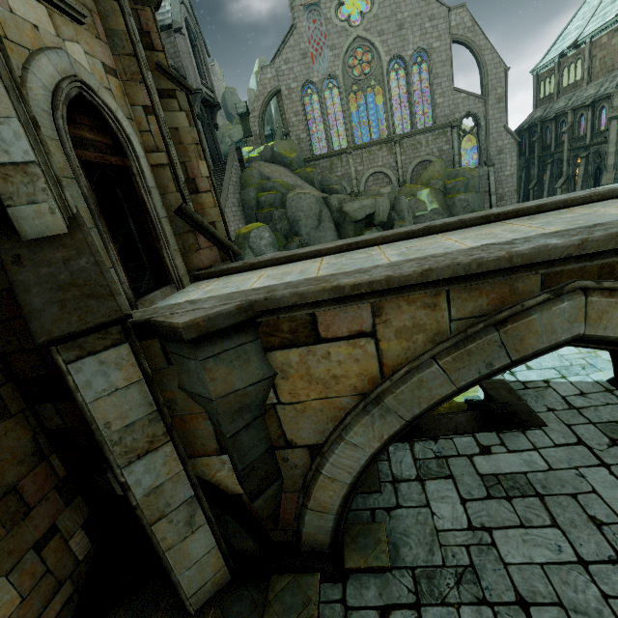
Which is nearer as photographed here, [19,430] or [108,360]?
[108,360]

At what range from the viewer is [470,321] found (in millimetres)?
3963

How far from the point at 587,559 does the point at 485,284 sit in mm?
4824

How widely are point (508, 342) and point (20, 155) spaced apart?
6.31 metres

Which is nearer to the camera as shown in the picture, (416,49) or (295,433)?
(295,433)

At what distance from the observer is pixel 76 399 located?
12.5 feet

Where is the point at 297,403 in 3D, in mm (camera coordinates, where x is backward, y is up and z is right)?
(-4648, -1416, -167)

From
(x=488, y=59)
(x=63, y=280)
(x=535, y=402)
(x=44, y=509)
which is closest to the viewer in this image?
(x=63, y=280)

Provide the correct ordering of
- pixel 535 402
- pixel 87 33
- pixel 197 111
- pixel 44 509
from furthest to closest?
pixel 197 111 > pixel 535 402 > pixel 87 33 > pixel 44 509

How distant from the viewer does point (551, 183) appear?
34.1m

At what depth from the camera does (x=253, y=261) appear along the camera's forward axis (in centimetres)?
750

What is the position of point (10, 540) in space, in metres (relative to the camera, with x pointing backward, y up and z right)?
(-4.75, -3.56, -4.59)

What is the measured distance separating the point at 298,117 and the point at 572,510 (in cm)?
3652

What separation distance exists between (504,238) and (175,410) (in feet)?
20.1

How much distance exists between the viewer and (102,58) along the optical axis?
595 cm

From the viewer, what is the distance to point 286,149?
31.4m

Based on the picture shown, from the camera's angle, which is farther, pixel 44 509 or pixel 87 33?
pixel 87 33

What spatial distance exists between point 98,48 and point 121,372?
6.22m

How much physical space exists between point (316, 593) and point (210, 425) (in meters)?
3.23

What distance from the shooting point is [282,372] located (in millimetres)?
4492

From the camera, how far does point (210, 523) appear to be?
203 inches

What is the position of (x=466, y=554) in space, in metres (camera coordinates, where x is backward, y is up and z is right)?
(-5.20, -4.14, 2.66)

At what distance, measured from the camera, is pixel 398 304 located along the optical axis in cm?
398
